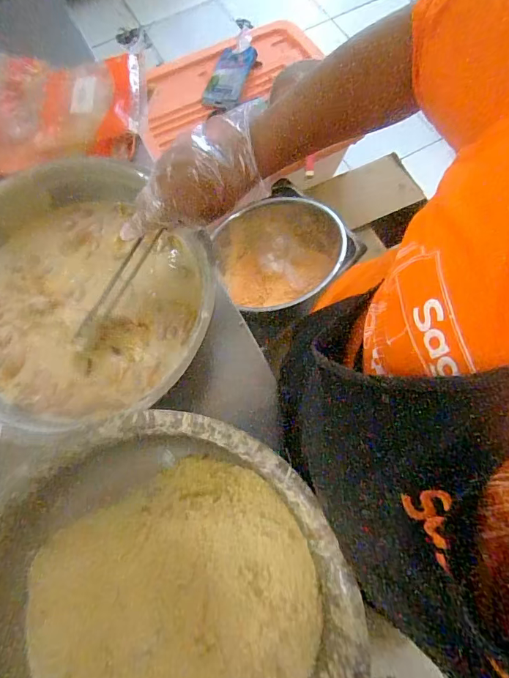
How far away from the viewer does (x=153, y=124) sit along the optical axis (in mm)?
1099

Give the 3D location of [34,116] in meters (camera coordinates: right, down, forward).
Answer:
(-0.362, -0.366, 0.608)

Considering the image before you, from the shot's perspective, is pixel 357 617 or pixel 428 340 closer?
pixel 428 340

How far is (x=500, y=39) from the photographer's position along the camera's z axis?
1.001ft

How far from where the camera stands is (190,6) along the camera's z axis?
5.499 ft

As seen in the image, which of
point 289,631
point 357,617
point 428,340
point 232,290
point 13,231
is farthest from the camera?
point 232,290

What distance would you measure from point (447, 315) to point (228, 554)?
0.413 m

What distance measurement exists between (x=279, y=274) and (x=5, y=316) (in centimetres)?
71.7

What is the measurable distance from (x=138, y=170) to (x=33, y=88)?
0.312 metres

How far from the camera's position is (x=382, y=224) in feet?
4.153

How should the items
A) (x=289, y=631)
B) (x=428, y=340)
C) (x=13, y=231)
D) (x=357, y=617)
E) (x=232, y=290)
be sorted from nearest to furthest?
(x=428, y=340) < (x=357, y=617) < (x=289, y=631) < (x=13, y=231) < (x=232, y=290)

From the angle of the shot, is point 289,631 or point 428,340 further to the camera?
point 289,631

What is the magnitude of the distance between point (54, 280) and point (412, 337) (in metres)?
0.469

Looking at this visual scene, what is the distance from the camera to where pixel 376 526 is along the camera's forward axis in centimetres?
32.2

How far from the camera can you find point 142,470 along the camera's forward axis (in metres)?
0.524

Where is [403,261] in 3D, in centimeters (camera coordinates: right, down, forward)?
(9.1, -4.9, 25.7)

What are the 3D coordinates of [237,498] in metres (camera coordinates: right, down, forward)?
(-0.022, 0.182, 0.512)

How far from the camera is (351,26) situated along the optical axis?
161.0 centimetres

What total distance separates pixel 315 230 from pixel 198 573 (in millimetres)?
871

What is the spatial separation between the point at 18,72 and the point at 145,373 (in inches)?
22.30

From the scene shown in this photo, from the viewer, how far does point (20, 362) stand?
19.87 inches

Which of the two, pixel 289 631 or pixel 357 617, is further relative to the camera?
pixel 289 631

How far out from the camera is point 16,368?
504mm
